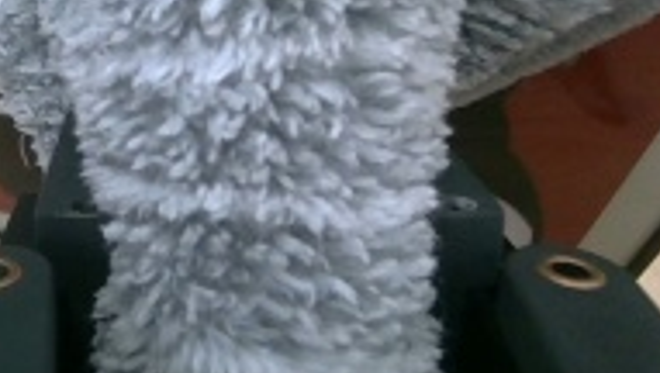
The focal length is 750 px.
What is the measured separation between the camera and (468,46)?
0.093 m

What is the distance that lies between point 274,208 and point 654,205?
0.316 feet

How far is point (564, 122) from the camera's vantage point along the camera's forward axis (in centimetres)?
13.2

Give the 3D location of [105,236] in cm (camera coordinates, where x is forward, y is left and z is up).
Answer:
(7.3, 2.2, -0.5)

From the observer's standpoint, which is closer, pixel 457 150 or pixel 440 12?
pixel 440 12

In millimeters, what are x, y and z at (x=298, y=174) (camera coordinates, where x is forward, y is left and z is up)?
(70, 3, 1)

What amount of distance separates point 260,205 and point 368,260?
0.011 meters

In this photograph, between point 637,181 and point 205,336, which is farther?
point 637,181

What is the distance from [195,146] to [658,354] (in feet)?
0.138

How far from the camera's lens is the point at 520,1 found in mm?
86

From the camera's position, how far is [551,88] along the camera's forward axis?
0.409ft

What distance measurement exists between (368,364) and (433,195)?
0.68 inches

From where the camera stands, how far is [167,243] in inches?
2.79

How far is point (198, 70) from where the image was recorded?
0.216 ft

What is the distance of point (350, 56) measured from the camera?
6.8 centimetres

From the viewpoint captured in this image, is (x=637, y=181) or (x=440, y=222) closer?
(x=440, y=222)

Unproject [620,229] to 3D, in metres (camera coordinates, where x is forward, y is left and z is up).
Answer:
(0.153, -0.052, -0.007)

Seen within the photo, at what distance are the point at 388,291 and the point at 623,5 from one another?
0.040 metres

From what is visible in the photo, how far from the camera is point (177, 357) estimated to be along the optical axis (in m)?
0.073

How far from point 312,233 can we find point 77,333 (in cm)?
2.8

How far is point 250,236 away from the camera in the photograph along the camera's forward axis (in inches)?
2.78
